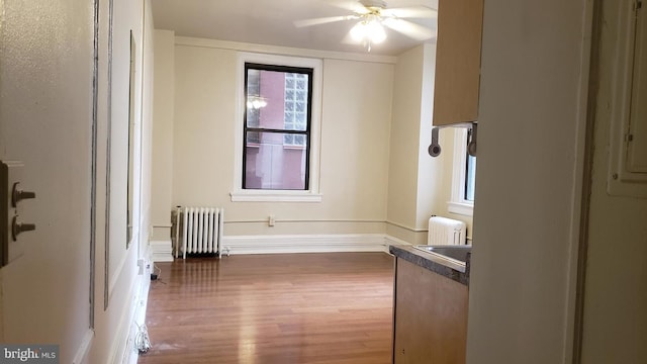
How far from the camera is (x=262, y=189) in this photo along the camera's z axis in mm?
6352

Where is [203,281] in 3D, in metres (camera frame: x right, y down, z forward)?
(-1.24, 1.03, 4.71)

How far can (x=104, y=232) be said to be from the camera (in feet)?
5.21

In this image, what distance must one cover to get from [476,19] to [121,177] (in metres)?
1.66

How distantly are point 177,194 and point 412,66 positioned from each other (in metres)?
3.57

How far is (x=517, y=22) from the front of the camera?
42.7 inches

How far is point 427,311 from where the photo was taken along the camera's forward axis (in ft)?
6.37

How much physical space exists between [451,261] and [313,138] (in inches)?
189

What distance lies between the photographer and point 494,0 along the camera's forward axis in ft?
3.85

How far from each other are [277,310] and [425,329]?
2151 mm

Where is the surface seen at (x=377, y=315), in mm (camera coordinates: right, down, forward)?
(458, 1134, 3854)

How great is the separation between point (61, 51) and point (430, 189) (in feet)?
17.7

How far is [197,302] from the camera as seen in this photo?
4016mm

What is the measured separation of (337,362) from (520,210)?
2.18 metres

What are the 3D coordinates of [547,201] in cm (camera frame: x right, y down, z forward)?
(47, 4, 96)

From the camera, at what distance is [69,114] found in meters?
1.05

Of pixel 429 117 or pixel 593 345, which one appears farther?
pixel 429 117

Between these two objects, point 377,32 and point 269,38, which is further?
point 269,38

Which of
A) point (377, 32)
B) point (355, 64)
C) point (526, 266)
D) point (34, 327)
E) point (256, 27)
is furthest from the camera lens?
point (355, 64)

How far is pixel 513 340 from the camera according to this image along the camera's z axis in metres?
1.08

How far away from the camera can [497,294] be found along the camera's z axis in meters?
1.14

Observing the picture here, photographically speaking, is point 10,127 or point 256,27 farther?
point 256,27

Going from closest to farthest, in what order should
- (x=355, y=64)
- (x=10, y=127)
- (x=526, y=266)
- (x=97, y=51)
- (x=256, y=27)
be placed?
(x=10, y=127), (x=526, y=266), (x=97, y=51), (x=256, y=27), (x=355, y=64)
